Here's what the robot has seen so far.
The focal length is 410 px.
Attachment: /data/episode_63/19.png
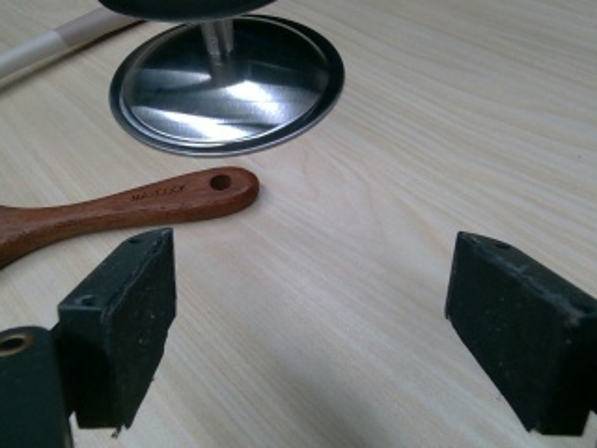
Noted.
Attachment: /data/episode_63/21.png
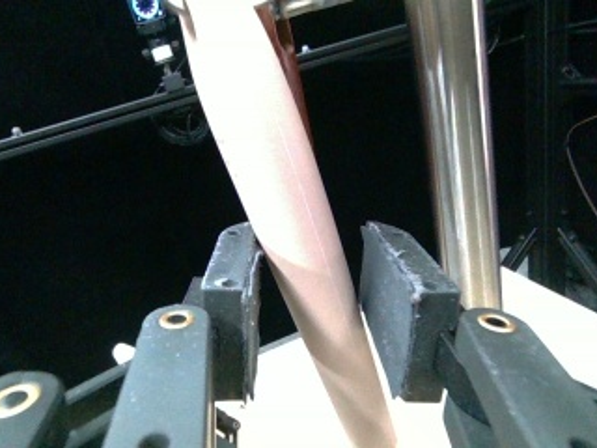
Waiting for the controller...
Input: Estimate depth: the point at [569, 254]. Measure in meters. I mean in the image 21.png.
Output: 1.410 m
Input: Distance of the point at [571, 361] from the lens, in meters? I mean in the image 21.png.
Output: 0.458 m
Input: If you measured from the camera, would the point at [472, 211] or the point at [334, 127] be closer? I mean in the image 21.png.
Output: the point at [472, 211]
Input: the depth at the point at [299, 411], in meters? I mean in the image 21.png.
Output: 0.471 m
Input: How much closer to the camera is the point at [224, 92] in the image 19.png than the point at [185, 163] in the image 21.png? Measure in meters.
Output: 0.798 m
